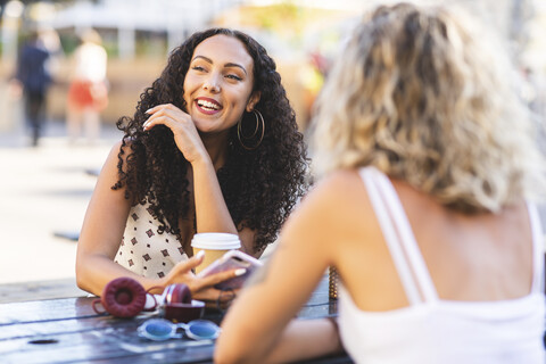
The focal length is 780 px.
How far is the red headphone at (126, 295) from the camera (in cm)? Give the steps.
Opposite edges: (99, 297), (147, 297)
True size parallel to the image plane ~ 12.6 cm
Size in pixels = 147 - 99 = 48 px
Depth = focal length * true size / size in pixels = 780 * 12.6 / 48 = 204.8 cm
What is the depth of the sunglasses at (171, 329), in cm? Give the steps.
Opposite edges: (137, 329), (219, 329)
True size parallel to the image plane ~ 20.1 cm
Size in pixels = 219 - 137 = 82 px
Depth = focal length * true size / size in pixels = 780 * 20.1 / 82 = 191.2 cm
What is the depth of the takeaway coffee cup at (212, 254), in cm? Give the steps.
Opposite edges: (194, 271), (241, 243)
True size parallel to the image plane ~ 15.1 cm
Size in pixels = sqrt((241 - 194)**2 + (271 - 243)**2) = 55 px
Depth = focal length * true size / size in pixels = 780 * 15.1 / 55 = 214.1 cm
